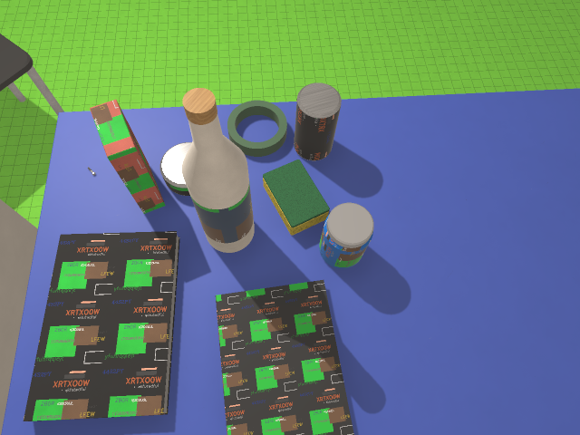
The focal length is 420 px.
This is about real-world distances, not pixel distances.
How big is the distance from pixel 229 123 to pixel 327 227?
275 millimetres

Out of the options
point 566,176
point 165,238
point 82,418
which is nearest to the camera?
point 82,418

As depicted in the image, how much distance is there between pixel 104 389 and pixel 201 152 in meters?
0.33

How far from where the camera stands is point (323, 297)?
1.990 feet

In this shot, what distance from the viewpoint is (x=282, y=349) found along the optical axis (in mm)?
575

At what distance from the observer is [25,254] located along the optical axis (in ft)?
3.66

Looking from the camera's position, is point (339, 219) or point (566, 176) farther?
point (566, 176)

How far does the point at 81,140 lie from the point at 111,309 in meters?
0.31

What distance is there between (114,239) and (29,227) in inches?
26.79

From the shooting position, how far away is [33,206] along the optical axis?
1.62 m

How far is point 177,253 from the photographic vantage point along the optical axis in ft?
2.10

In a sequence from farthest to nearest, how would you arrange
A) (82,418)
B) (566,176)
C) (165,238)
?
1. (566,176)
2. (165,238)
3. (82,418)

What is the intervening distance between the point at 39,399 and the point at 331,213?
43.8cm

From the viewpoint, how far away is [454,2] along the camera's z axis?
2.19m

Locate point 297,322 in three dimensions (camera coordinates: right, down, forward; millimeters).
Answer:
(11, 146, 591)

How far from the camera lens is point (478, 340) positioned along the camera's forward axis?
1.981 ft

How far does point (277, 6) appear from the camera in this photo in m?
2.13

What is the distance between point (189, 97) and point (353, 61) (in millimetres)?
1761

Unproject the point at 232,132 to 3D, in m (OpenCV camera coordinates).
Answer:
(-0.097, -0.142, 0.712)

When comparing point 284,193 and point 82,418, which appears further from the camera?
point 284,193

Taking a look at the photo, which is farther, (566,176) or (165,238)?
(566,176)

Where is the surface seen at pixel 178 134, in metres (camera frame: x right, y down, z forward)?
(-0.194, -0.144, 0.736)

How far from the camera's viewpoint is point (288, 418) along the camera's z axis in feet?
1.77
